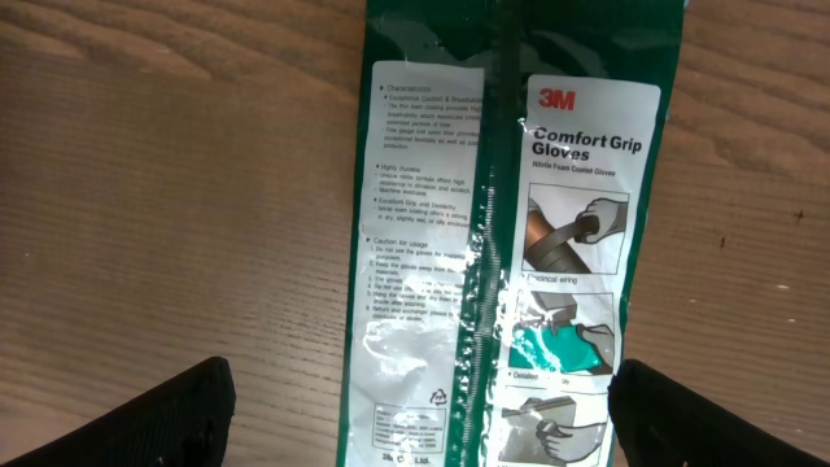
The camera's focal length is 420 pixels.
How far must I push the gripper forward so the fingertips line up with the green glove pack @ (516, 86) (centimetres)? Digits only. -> 11.9
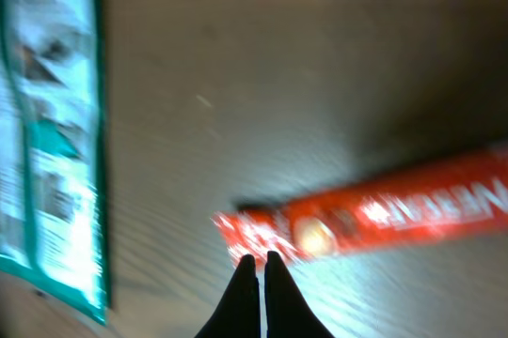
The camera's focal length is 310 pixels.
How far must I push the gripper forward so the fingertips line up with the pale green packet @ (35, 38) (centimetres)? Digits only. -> 13.7
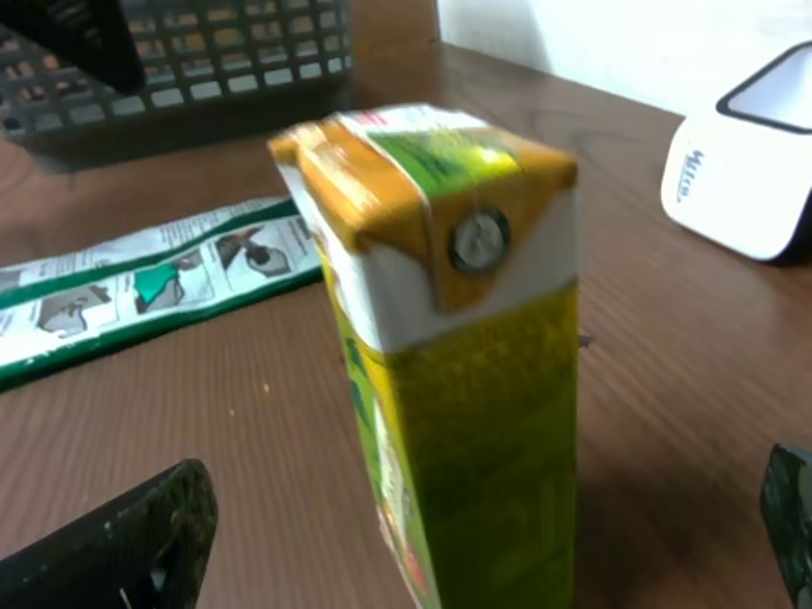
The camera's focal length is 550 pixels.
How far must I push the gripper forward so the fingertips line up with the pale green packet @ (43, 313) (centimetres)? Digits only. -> 19.1
